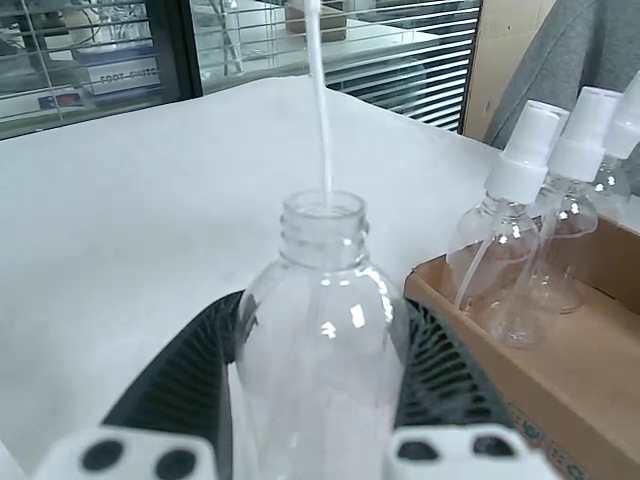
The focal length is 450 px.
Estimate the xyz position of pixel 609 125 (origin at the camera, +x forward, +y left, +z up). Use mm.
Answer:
(217, -133, 55)

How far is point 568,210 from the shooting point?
0.762ft

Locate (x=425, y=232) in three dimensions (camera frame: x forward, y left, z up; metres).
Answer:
(0.388, -0.081, 0.007)

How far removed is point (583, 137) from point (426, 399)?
0.592 feet

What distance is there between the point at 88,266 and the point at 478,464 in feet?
1.13

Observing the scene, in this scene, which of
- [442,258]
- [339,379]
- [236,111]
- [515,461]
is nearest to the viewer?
[515,461]

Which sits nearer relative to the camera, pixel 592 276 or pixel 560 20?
pixel 592 276

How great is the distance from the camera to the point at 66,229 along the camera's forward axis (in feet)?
1.27

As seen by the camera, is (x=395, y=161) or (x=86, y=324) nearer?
(x=86, y=324)

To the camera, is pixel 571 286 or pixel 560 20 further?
pixel 560 20

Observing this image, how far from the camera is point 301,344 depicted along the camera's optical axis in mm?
108

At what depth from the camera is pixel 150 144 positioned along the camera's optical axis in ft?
1.76

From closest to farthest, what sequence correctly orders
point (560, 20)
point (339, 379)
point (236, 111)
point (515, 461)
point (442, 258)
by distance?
point (515, 461), point (339, 379), point (442, 258), point (560, 20), point (236, 111)

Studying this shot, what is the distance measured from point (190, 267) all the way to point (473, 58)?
0.99 meters

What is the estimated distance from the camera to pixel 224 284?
329 mm

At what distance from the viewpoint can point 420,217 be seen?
16.10 inches

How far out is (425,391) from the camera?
92mm

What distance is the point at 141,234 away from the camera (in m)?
0.38

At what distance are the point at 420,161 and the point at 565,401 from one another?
35.5 cm

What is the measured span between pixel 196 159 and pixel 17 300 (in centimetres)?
24.3

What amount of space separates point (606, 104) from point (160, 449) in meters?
0.23

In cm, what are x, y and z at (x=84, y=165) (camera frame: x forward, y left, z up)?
(48.8, 26.6, 8.1)

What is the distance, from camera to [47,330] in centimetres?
28.9
